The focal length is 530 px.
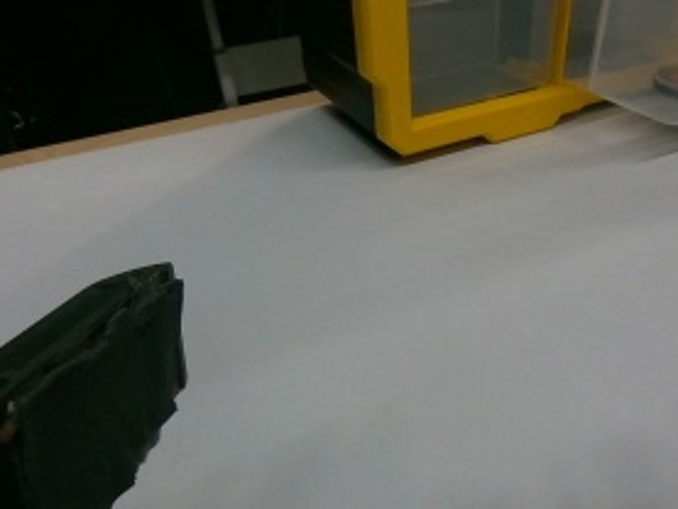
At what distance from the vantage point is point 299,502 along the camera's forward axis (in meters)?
0.156

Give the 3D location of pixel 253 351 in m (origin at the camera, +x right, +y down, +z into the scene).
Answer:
(-0.033, 0.038, 0.212)

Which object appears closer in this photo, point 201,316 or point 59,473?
point 59,473

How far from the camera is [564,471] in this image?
152 millimetres

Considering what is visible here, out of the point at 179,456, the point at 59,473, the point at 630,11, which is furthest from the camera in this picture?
the point at 630,11

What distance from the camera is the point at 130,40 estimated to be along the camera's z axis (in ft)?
4.666

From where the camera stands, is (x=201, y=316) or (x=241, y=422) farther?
(x=201, y=316)

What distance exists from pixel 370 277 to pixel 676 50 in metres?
0.209

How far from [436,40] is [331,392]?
8.69 inches

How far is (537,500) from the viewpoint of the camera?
14.6 cm

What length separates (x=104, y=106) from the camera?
1455 millimetres

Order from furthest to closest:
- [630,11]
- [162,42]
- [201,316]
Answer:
[162,42]
[630,11]
[201,316]

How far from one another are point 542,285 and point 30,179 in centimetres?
33.4

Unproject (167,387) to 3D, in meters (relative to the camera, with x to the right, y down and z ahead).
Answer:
(-0.027, 0.021, 0.087)

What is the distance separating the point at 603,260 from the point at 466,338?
83mm

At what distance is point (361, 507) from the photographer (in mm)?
152

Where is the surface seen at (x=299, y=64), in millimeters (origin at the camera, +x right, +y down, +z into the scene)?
(-116, -588, 1685)

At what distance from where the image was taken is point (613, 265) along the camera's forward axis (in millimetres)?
228

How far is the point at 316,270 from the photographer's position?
0.829ft

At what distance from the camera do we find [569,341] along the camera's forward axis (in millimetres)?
195

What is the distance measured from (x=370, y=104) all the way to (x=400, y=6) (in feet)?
0.189

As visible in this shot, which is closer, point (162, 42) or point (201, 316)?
point (201, 316)

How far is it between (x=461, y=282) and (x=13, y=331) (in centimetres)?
19.4
